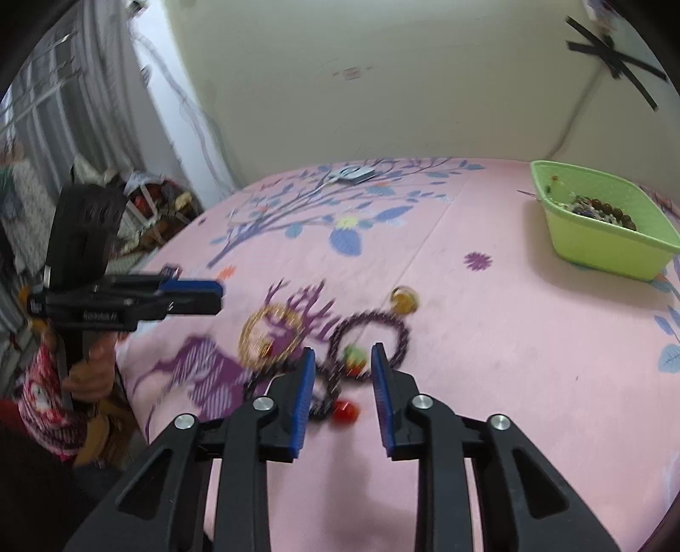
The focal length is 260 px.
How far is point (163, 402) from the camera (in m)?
0.193
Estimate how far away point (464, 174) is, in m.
0.375
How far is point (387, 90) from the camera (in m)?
0.391
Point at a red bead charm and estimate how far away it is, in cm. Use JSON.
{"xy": [345, 412], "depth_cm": 14.0}
